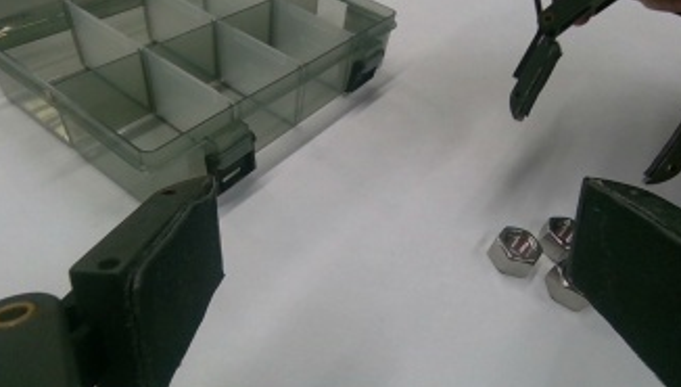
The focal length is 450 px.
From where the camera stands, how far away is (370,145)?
26.2 cm

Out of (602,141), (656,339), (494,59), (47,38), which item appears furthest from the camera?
(494,59)

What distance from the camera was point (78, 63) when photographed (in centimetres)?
26.6

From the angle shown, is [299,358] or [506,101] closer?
[299,358]

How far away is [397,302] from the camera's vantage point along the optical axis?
19.3 centimetres

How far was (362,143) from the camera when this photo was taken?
262 millimetres

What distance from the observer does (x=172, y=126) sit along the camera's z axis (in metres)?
0.246

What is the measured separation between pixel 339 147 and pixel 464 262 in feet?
0.310

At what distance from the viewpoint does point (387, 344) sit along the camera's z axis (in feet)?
0.588

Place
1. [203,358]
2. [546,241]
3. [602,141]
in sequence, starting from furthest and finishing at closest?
1. [602,141]
2. [546,241]
3. [203,358]

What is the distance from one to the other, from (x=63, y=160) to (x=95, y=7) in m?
0.098

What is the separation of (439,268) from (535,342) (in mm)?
50

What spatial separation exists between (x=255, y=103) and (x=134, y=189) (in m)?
0.068

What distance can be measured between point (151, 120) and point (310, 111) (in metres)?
0.088

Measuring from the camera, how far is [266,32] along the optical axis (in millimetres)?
291

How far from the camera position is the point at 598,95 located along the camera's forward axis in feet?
1.114

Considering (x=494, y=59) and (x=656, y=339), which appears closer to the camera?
(x=656, y=339)

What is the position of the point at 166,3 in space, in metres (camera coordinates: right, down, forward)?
(-0.104, -0.113, 0.269)

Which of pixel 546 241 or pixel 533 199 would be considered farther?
pixel 533 199

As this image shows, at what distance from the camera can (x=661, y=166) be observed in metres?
0.193

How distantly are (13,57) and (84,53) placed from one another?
0.035 meters

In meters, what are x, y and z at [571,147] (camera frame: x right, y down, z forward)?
(0.149, -0.030, 0.289)

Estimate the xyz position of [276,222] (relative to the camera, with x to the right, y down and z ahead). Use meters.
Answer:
(-0.030, 0.014, 0.214)
